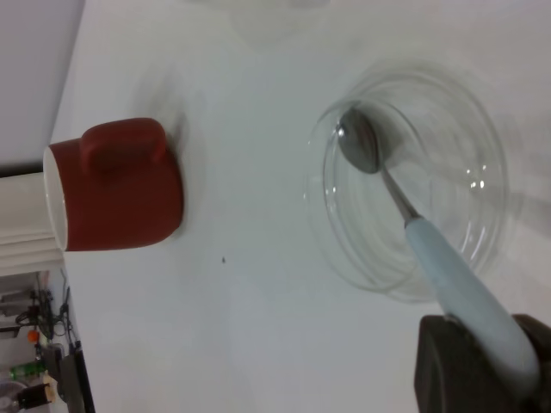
(1) Find the distance between the surface at (95, 69) and the surface at (312, 131).
Options: 40.4 cm | 27.8 cm
Solution: 40.4 cm
(2) The surface at (95, 69) is it farther from camera than the surface at (312, 131)?
Options: No | Yes
Solution: Yes
(3) Checking: how far is the surface at (191, 399) from my camera right now?
Options: 22.4 cm | 45.8 cm
Solution: 45.8 cm
(4) Tell me if the surface at (437, 40) is beyond 30 cm from the camera.
Options: No | Yes
Solution: No
(5) Looking at this photo, what's the depth of the surface at (315, 132)?
Options: 49.8 cm | 197.3 cm | 25.0 cm | 99.2 cm
Solution: 25.0 cm
(6) distance from the surface at (437, 40) to the surface at (245, 392)?
Options: 26.7 cm | 7.0 cm | 13.7 cm | 52.2 cm
Solution: 26.7 cm
